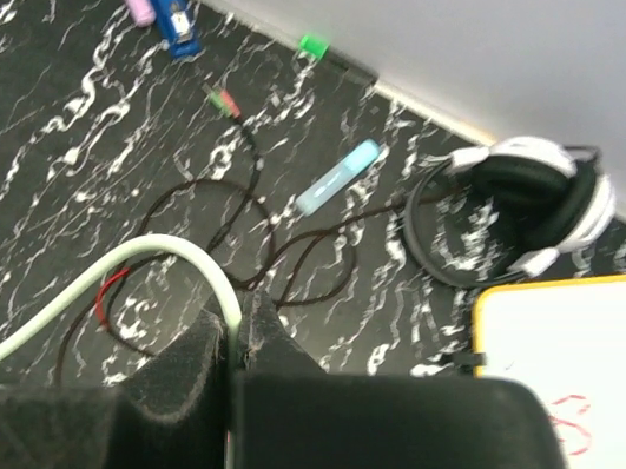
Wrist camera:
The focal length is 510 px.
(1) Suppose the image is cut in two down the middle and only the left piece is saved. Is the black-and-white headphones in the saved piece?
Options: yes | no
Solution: no
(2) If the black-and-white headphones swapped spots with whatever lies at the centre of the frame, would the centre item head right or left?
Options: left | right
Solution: right
